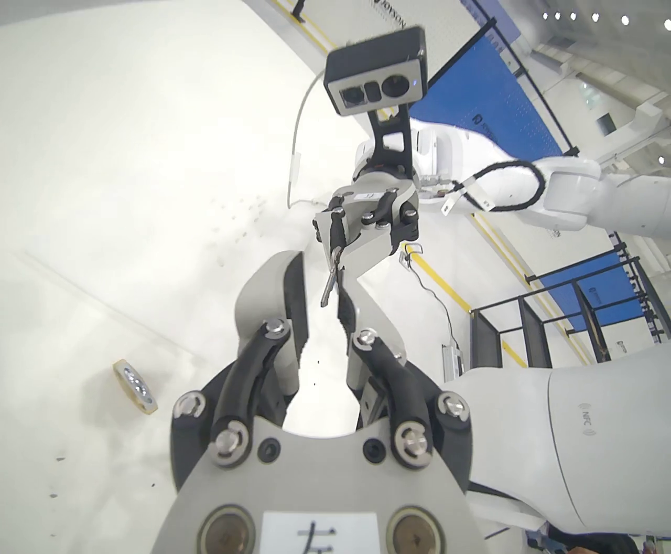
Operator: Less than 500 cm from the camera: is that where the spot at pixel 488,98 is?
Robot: Yes
